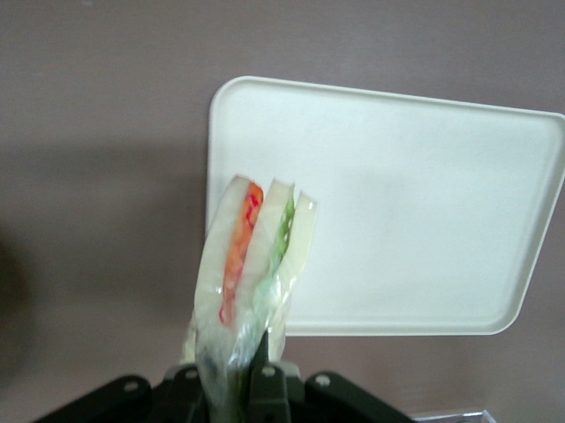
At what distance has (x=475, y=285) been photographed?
410mm

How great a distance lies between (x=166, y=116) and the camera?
31.3 centimetres

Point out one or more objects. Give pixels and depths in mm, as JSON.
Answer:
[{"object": "cream tray", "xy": [423, 221], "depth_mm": 376}]

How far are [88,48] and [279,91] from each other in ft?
0.546

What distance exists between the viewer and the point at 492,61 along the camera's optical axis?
337 mm

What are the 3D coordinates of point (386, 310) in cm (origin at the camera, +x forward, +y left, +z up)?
(40.2, -11.9, -11.2)

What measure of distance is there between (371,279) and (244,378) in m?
0.295

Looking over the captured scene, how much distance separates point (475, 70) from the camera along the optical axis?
33.7 cm

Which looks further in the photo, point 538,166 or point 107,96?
point 538,166

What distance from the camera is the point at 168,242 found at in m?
0.347

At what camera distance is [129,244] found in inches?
13.47

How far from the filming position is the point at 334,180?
0.349 meters

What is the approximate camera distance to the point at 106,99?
30.2 centimetres

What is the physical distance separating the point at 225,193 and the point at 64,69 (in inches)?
9.30

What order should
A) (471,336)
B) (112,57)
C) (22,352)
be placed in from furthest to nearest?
(471,336), (22,352), (112,57)

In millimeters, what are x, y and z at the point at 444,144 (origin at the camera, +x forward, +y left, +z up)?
(354, -166, 74)

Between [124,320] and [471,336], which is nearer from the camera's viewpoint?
[124,320]

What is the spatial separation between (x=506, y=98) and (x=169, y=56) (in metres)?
0.333
